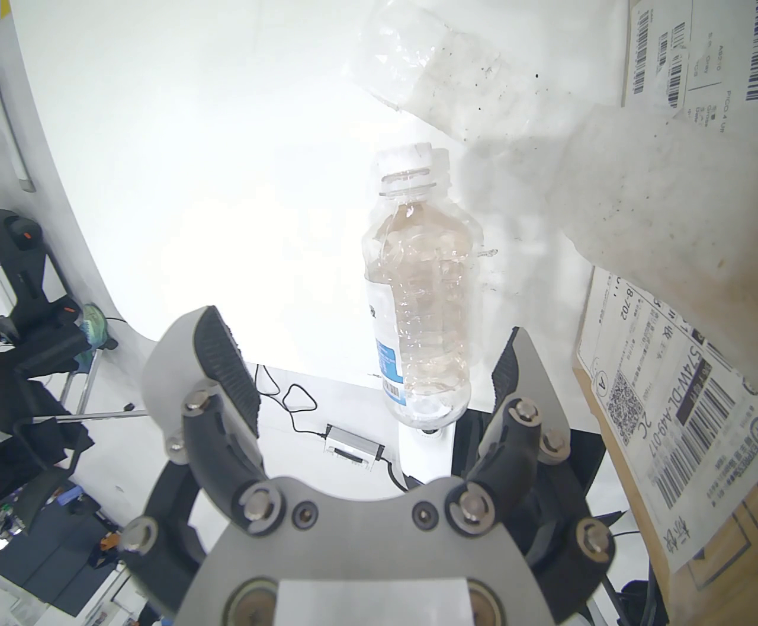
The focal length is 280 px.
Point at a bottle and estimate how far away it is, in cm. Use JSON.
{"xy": [417, 251], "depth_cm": 15.3}
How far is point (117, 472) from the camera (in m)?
2.552
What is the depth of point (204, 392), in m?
0.084
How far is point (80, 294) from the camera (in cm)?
149.9
